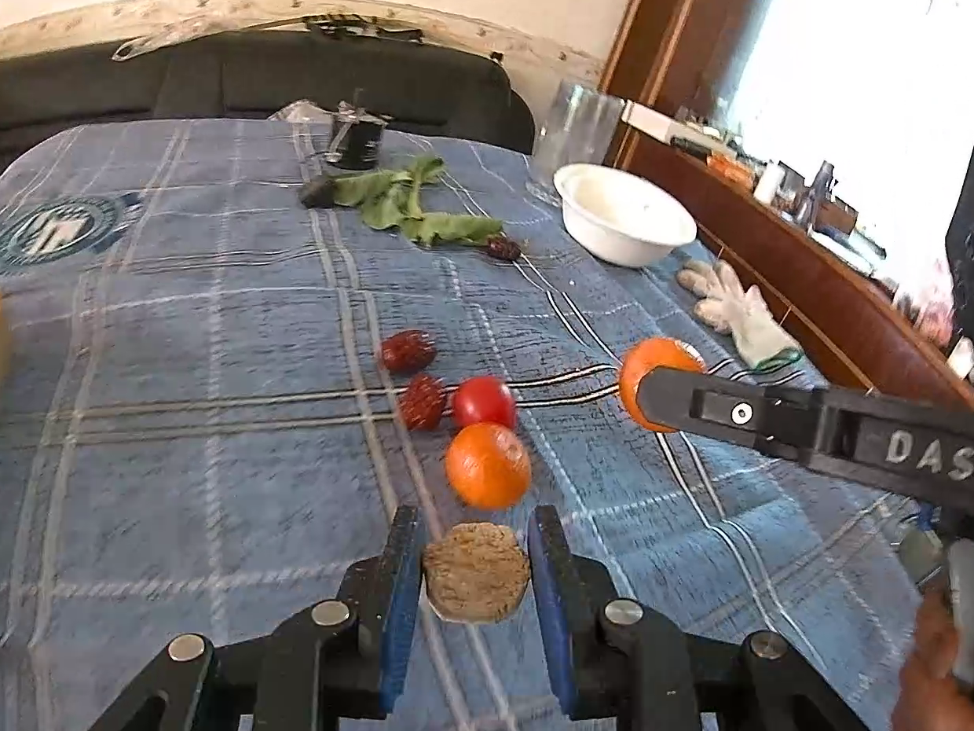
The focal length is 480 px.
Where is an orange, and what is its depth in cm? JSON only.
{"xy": [485, 459], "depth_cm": 18.6}
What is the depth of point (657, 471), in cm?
24.7
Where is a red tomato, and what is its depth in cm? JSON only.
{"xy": [481, 398], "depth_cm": 21.8}
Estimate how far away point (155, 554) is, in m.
0.139
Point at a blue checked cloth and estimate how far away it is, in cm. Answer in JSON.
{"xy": [193, 455], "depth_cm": 17.6}
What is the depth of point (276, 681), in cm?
6.1
